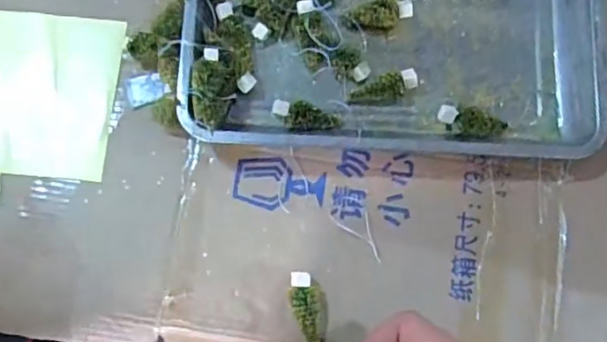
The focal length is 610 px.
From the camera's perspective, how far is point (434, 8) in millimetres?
689

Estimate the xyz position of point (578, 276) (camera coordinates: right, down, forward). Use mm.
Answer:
(287, 110, 636)

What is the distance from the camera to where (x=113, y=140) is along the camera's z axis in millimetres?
681

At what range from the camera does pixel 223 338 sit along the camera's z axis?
0.642 meters

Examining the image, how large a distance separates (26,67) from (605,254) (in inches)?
26.21

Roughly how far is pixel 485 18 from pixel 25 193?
1.794 feet

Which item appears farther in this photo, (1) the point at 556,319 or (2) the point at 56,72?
(2) the point at 56,72

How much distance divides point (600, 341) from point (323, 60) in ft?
1.349

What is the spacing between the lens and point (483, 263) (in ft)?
2.110

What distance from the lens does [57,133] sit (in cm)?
68.2

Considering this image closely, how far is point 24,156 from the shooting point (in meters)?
0.679

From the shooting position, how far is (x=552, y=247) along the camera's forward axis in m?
0.646

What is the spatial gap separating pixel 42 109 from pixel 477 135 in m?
0.483

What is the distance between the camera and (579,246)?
64.0 centimetres

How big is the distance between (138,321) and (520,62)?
0.503m

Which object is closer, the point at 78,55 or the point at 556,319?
the point at 556,319

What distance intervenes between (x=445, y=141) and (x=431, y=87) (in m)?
0.062

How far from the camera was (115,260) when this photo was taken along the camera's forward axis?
0.659 metres

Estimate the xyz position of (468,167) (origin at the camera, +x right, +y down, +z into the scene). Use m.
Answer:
(0.180, -0.004, 0.665)

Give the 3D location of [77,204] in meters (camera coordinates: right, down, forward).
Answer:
(-0.246, 0.037, 0.667)
